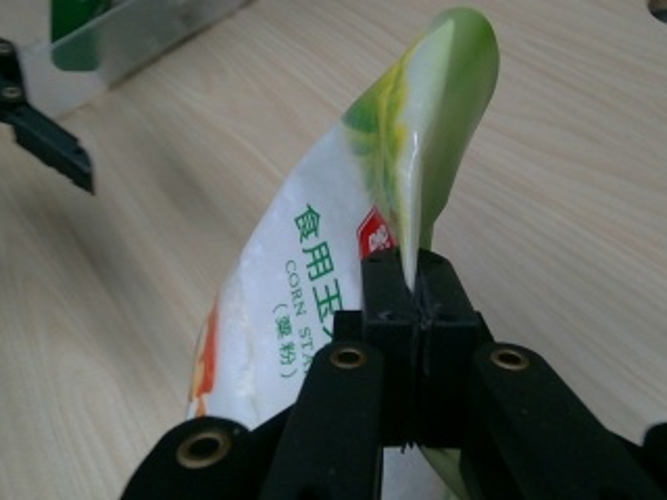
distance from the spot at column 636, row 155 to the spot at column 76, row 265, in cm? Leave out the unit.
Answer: 34.0
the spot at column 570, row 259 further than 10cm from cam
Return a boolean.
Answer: true
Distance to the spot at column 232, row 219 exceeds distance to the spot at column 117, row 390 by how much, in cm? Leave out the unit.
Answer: 4.2
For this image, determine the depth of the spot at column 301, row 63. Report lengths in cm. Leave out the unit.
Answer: 34.4
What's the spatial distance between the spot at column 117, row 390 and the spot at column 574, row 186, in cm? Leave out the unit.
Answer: 26.8
